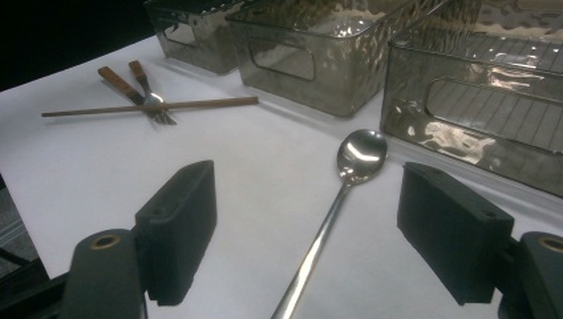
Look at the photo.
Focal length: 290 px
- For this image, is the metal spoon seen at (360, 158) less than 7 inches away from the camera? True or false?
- false
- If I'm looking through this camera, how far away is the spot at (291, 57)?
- about 10.5 inches
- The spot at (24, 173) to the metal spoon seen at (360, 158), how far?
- about 12.2 inches
